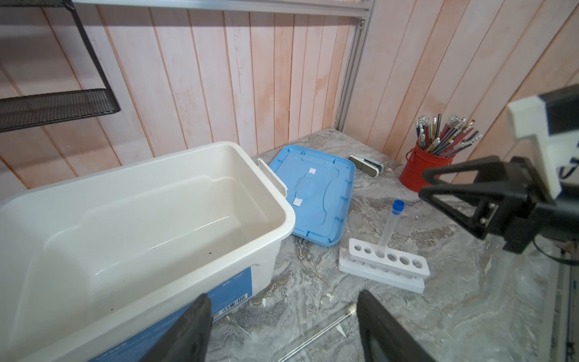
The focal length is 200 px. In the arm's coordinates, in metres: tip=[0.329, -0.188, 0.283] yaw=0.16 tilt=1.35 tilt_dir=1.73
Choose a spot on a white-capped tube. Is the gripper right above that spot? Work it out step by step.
White-capped tube: at (316, 335)
Going straight down, the gripper lands: below the image
Gap right in the image ≈ 0.062 m
Gap up in the image ≈ 0.069 m
Image right, in the arm's axes = (cos(yaw), sin(yaw)) = (cos(0.16), sin(0.16)) = (0.987, 0.159)
Image up, in the arm's axes = (-sin(yaw), cos(yaw)) = (-0.159, 0.987)
Move = gap right * image right + gap up * image up = 0.062 * (0.987, 0.159) + 0.069 * (-0.159, 0.987) = (0.050, 0.078) m
Target = tip + move = (0.329, -0.188) + (0.050, 0.078) = (0.379, -0.110) m
Distance to move = sqrt(0.050^2 + 0.078^2) = 0.093 m
Lined up (within 0.02 m)? 0.093 >= 0.02, so no
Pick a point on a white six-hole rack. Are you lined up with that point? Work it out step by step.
White six-hole rack: at (385, 263)
Going straight down, the gripper lands: below the image
Gap right in the image ≈ 0.193 m
Gap up in the image ≈ 0.158 m
Image right, in the arm's axes = (cos(yaw), sin(yaw)) = (cos(0.16), sin(0.16)) = (0.987, 0.159)
Image up, in the arm's axes = (-sin(yaw), cos(yaw)) = (-0.159, 0.987)
Move = gap right * image right + gap up * image up = 0.193 * (0.987, 0.159) + 0.158 * (-0.159, 0.987) = (0.165, 0.187) m
Target = tip + move = (0.329, -0.188) + (0.165, 0.187) = (0.494, -0.001) m
Distance to move = sqrt(0.165^2 + 0.187^2) = 0.249 m
Lined up (within 0.02 m)? 0.249 >= 0.02, so no
